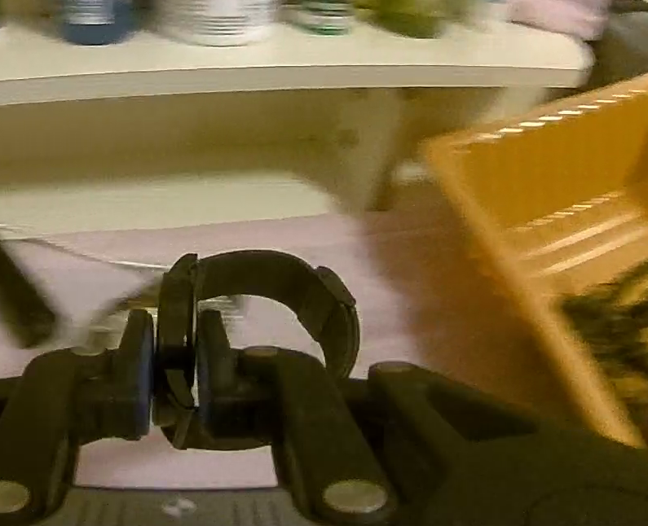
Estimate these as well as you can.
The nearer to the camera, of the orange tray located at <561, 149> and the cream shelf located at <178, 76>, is the cream shelf.
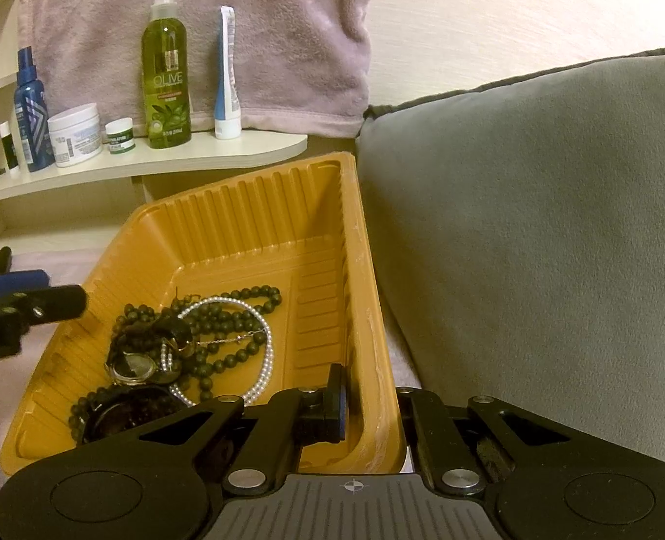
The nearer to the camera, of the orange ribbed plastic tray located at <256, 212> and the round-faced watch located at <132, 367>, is the round-faced watch.
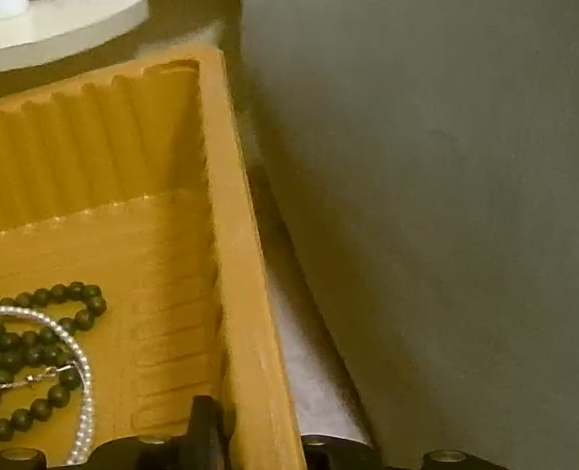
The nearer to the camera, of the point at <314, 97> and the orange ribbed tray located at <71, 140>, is the point at <314, 97>.
